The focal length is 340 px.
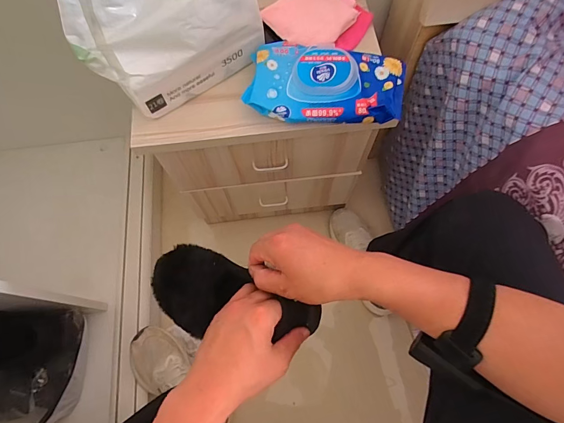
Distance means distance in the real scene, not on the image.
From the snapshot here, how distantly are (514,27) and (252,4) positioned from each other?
405 millimetres

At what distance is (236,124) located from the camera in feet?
1.885

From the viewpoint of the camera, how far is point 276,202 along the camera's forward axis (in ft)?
2.690

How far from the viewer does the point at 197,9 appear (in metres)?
0.453

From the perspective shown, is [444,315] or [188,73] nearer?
[444,315]

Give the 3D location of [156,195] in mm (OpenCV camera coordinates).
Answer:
(-354, -45, 963)

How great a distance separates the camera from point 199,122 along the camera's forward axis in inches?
22.55

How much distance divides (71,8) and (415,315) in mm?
503

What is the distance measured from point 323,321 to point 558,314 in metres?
1.130

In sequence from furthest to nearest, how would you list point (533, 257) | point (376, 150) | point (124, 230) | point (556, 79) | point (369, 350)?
point (369, 350)
point (376, 150)
point (124, 230)
point (556, 79)
point (533, 257)

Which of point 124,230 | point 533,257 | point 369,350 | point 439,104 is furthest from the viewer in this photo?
point 369,350

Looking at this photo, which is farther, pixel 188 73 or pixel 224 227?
pixel 224 227

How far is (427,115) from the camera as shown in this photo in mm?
711

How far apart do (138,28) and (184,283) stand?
347 millimetres

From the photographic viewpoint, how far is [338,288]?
33.2cm

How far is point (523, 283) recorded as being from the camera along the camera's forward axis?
0.378 metres

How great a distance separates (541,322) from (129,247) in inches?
33.49

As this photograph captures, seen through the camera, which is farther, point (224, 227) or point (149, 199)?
point (224, 227)

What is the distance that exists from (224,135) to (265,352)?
0.373 metres

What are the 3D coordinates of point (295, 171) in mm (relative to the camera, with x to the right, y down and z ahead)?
(29, -83, 711)

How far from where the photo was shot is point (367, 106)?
0.515 metres

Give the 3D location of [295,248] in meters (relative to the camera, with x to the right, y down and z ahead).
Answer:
(0.013, 0.037, 0.345)

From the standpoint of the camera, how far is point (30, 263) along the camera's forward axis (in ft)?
2.812
